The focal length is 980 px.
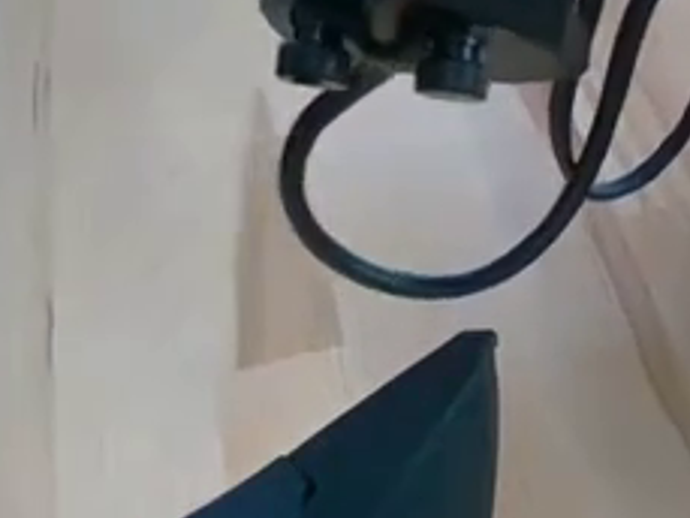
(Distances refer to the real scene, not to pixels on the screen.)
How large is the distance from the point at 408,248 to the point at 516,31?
0.496 ft

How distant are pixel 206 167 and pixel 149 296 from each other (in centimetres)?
5.2

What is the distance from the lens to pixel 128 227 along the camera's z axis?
342 mm

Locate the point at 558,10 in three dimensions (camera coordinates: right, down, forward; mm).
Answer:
(38, -45, 170)

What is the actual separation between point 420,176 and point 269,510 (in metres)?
0.270

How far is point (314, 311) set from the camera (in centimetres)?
31.0

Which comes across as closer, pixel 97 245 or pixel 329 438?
pixel 329 438

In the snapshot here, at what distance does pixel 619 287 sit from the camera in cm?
29.6

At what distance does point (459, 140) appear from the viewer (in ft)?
1.119

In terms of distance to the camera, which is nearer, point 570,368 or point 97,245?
point 570,368

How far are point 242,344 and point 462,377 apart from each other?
8.72 inches

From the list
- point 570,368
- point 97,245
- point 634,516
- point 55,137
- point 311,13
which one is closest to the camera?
point 311,13

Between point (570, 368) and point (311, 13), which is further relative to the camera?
point (570, 368)

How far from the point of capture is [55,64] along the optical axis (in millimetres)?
392

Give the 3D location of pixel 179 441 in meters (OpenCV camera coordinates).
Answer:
(-0.043, 0.050, 0.294)

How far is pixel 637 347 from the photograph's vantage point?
0.283m

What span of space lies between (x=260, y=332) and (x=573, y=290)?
0.312 ft

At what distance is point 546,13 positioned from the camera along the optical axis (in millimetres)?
169

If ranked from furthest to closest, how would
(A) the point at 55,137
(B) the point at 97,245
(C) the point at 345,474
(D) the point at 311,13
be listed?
(A) the point at 55,137, (B) the point at 97,245, (D) the point at 311,13, (C) the point at 345,474

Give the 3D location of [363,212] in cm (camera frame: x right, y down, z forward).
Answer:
(0.7, -1.6, 32.9)

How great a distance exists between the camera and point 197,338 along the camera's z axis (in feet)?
1.024

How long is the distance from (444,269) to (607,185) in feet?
0.202

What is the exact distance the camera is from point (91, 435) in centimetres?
30.0
